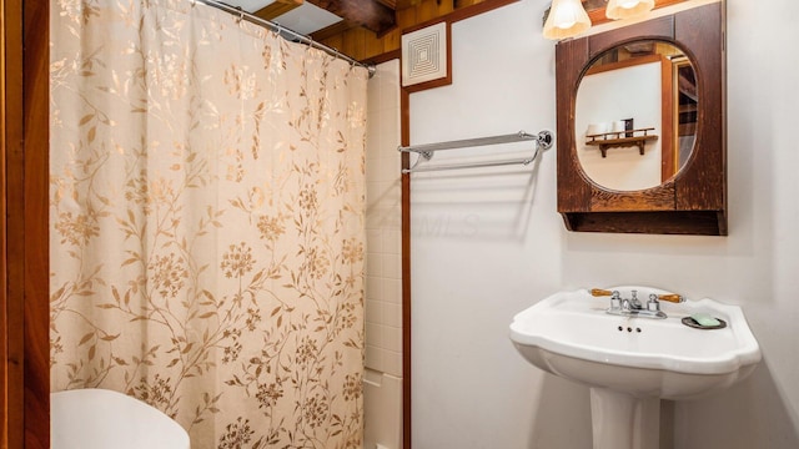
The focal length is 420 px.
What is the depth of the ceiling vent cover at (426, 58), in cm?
186.4
